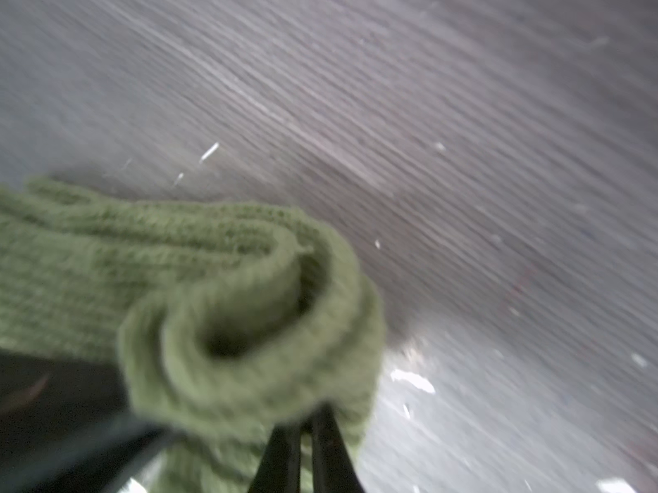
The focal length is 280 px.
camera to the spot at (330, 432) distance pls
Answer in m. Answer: 0.071
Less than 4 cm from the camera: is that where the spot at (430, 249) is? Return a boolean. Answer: False
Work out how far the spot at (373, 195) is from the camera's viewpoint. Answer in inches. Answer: 3.6
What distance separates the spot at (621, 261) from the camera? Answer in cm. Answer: 8.2
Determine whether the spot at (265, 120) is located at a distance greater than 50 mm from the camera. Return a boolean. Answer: True
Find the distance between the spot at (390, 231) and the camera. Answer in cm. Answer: 9.5
